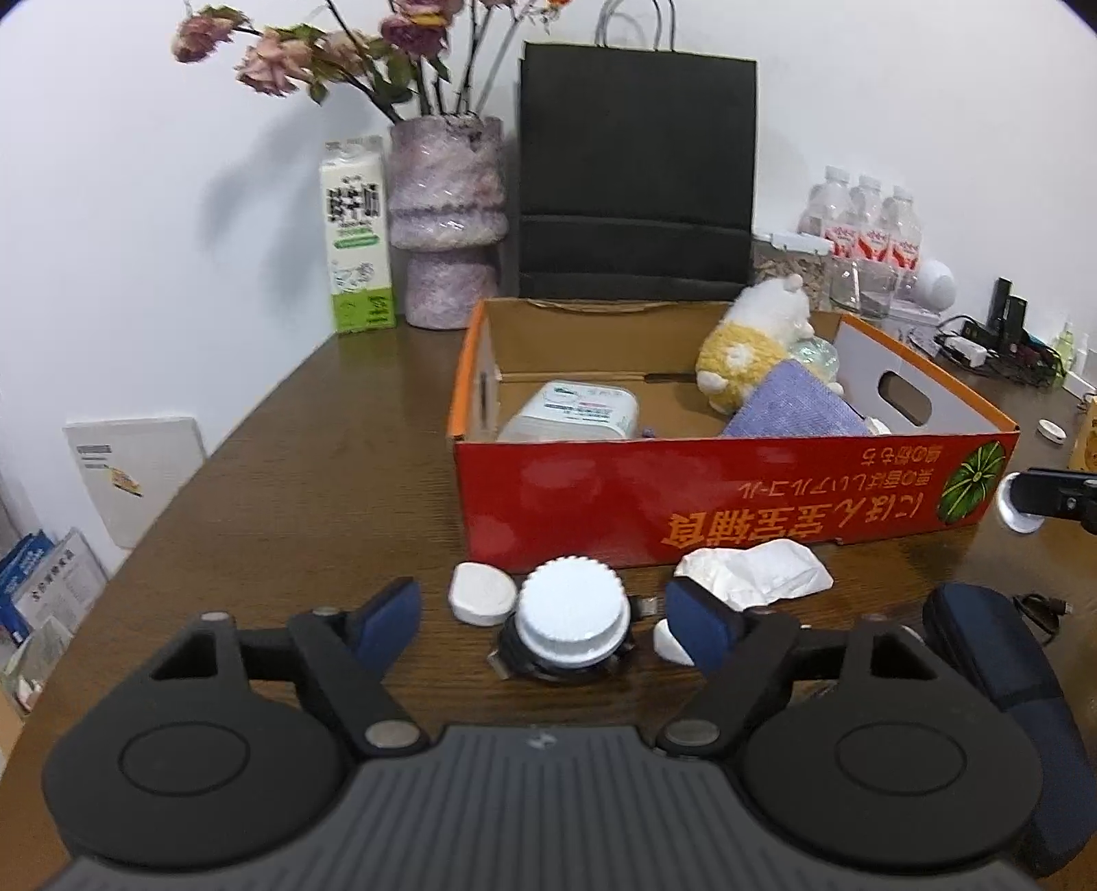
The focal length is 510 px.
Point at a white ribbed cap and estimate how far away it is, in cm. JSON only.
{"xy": [573, 617], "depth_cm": 17.0}
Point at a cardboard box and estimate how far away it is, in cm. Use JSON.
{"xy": [637, 502], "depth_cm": 20.7}
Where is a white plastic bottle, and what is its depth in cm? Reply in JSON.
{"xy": [904, 251], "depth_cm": 54.1}
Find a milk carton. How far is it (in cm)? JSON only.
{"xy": [352, 171], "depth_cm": 47.3}
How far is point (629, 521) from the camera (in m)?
0.212
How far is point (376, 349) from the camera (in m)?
0.505
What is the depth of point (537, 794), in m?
0.049
